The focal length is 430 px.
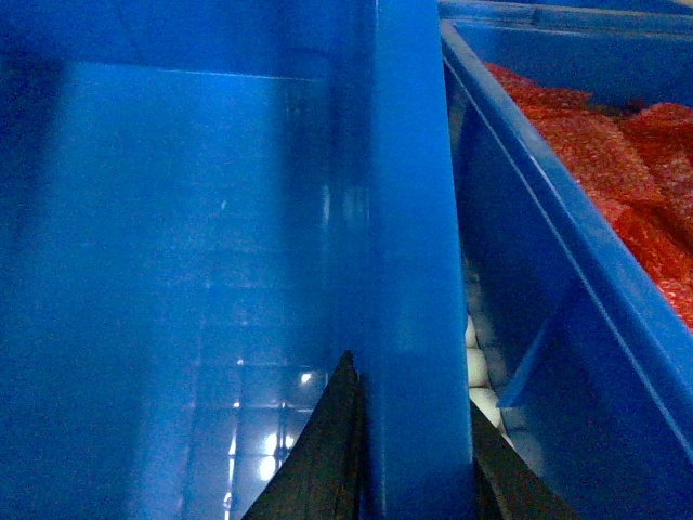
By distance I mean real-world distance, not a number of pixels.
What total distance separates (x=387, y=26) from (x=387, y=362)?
0.076 meters

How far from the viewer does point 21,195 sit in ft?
0.836

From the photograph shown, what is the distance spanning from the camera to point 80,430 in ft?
0.669

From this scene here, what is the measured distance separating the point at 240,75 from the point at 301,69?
0.134ft

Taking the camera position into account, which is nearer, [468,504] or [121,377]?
[468,504]

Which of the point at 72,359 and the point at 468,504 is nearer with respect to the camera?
the point at 468,504

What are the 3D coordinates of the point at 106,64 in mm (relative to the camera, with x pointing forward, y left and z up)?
(283, 163, 134)

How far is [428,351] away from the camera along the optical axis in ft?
0.244

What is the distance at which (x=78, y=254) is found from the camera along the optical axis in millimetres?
238

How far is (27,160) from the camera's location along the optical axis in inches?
10.26

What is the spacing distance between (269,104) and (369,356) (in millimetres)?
243

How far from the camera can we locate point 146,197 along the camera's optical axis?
9.97 inches

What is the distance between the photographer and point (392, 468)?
0.230 ft

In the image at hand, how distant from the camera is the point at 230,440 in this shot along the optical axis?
0.673ft

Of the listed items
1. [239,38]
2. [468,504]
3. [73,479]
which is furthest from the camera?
[239,38]

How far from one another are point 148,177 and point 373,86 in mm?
207

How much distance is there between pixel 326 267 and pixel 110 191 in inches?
5.26

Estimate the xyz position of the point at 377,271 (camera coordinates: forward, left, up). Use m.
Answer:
(0.079, -0.004, -0.001)

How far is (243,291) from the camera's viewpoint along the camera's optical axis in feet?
0.778

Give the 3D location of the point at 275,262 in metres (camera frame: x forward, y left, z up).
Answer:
(0.244, 0.045, 0.003)

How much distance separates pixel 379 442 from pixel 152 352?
0.184 m

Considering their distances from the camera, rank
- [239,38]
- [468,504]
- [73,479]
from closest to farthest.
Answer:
[468,504] → [73,479] → [239,38]
